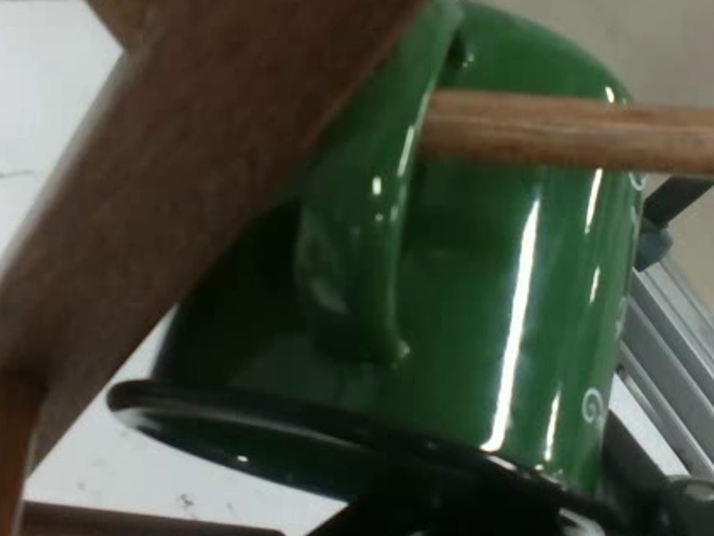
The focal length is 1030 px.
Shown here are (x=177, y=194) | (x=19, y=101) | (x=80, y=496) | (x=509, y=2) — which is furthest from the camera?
(x=509, y=2)

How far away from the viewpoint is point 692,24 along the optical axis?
0.79 m

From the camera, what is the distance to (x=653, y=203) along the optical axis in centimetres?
67.5

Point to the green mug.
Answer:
(524, 293)

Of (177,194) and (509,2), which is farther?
(509,2)

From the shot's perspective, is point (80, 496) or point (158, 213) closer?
point (158, 213)

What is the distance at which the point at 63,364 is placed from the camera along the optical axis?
0.509 feet

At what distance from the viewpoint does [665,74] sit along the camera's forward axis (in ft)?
2.69

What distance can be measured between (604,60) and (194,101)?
30.69 inches

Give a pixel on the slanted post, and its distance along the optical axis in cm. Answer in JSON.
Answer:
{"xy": [184, 157], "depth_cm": 12.6}

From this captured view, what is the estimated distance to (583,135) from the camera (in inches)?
4.78

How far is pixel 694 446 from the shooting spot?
0.81m

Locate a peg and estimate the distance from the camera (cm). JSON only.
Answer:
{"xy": [600, 136], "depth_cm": 12.1}

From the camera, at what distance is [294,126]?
121 mm

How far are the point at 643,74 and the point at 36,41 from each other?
1.639 ft

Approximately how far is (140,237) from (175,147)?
0.65 inches

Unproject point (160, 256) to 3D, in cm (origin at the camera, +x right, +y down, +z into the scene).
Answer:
(-2.6, -0.2, 13.8)

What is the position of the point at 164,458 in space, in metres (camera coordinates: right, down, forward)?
(-0.079, 0.078, 0.424)

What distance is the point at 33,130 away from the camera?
1.601 ft

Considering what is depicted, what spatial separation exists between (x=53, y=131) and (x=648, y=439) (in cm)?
37.7
